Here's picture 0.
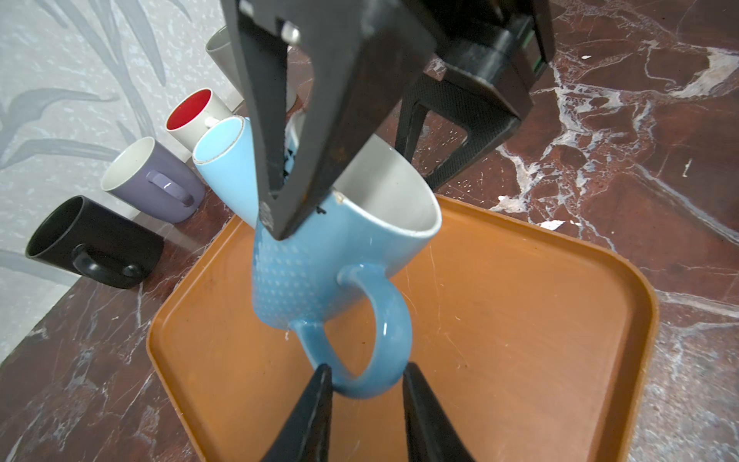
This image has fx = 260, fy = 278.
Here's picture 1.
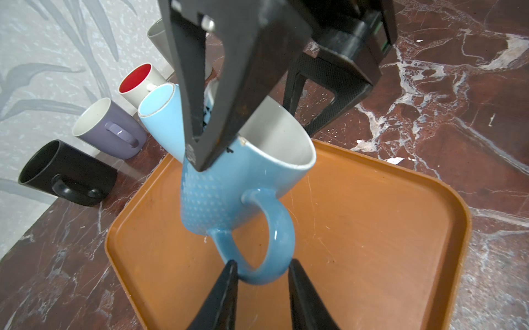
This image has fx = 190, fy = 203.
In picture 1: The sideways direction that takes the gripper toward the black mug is left.
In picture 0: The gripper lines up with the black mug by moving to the left.
